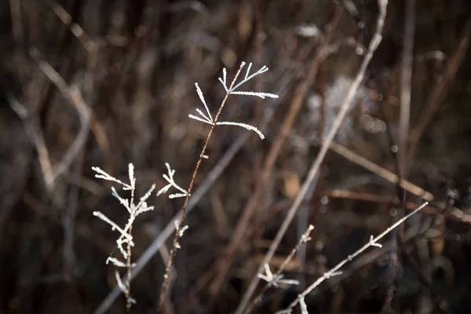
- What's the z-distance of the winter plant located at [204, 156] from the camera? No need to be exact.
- Approx. 0.31 m.
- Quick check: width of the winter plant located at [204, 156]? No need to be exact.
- Approx. 0.05 m.
